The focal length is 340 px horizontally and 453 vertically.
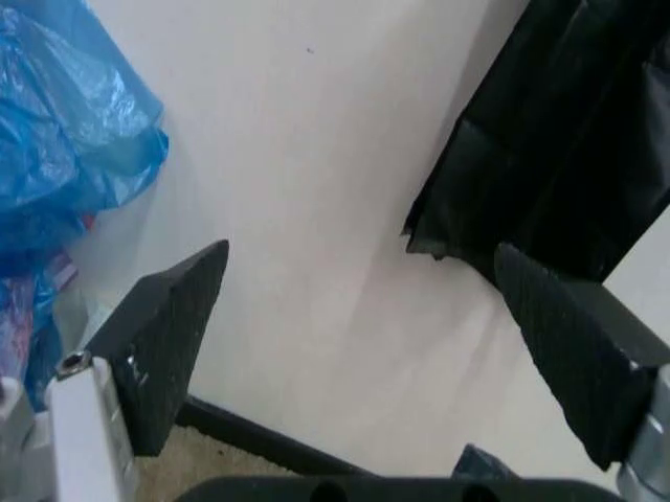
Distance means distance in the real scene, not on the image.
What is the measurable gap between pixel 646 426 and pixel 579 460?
69.9 cm

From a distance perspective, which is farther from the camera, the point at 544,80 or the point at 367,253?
the point at 367,253

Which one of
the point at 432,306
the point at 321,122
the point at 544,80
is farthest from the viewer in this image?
the point at 432,306

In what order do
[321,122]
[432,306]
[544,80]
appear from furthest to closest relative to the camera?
1. [432,306]
2. [321,122]
3. [544,80]

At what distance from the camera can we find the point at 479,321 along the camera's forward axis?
0.507 meters

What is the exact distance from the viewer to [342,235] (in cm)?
46.0

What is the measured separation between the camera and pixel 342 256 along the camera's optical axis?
47.1 cm

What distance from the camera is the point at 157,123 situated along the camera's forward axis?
405 millimetres

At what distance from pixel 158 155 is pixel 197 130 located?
5.4 centimetres

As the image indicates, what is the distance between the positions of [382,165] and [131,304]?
0.369 m

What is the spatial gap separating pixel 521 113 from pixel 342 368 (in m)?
0.359

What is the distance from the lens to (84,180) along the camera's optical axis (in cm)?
33.5

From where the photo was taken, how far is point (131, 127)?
370 millimetres

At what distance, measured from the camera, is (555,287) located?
0.095m

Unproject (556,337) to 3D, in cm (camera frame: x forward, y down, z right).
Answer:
(9.3, 1.7, 6.3)

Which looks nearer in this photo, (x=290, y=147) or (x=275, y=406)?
(x=290, y=147)

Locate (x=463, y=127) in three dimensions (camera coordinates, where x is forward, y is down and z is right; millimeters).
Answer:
(320, -92, 125)

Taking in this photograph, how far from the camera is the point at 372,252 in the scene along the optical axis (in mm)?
469

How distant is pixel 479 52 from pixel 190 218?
391mm

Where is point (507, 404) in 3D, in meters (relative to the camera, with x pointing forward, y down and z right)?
(0.561, 0.187, 0.293)

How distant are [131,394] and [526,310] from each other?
0.112m

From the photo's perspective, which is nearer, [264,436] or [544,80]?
[544,80]

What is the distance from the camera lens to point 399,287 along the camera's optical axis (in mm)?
487
